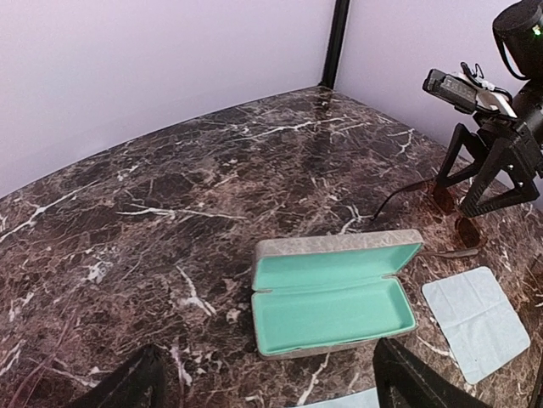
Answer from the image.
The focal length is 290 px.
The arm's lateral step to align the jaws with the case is 0.062 metres right.
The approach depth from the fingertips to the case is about 0.158 metres.
